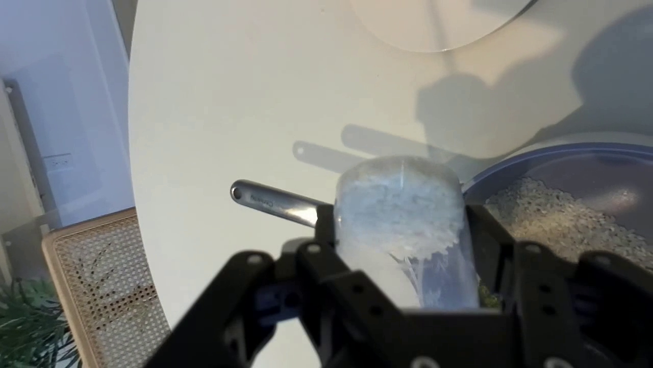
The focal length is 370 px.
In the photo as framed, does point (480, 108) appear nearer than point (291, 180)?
Yes

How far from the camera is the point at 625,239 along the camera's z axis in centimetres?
27.7

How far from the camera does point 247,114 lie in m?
0.522

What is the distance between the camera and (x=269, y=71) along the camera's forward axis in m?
0.482

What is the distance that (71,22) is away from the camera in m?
1.939

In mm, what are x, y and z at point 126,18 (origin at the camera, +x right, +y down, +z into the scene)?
(-1099, -898, 2026)

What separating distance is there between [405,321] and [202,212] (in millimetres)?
600

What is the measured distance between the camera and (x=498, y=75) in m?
0.324

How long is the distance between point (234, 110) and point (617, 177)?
44.5cm

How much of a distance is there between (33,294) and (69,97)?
983 millimetres

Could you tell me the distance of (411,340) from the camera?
7.6 centimetres

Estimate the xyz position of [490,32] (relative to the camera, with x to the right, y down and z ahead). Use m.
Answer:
(0.132, -0.125, 0.308)

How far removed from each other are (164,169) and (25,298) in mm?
1193

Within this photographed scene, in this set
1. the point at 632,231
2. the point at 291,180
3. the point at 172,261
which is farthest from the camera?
the point at 172,261

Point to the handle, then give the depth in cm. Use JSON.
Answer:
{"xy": [277, 203], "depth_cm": 33.2}

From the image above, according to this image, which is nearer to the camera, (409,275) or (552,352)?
(552,352)

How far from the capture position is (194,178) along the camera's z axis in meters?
0.631

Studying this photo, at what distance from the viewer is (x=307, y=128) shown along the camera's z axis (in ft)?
1.515
